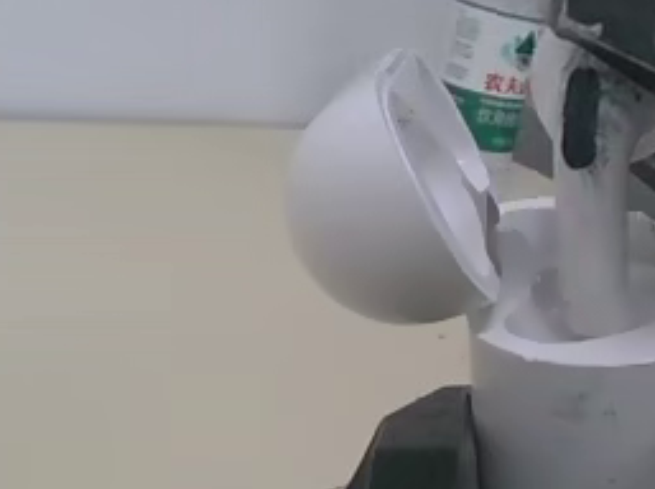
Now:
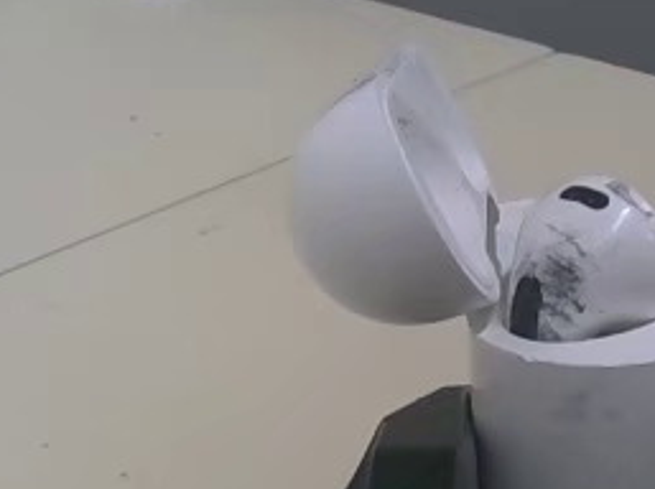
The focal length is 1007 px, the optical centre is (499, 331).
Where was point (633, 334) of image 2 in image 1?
moved
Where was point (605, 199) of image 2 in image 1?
moved
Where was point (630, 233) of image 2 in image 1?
moved
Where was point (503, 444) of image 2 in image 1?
on the gripper
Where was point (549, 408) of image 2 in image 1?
moved
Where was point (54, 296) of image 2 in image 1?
out of view
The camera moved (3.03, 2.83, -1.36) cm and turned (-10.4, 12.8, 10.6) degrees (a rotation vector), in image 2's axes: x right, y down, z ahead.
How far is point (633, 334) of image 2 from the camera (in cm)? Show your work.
Same point in image 1: it moved, so can't triangulate
Depth by eye ≈ 7.9 cm
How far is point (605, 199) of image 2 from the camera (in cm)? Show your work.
Same point in image 1: it moved, so can't triangulate
Depth by eye ≈ 8.0 cm
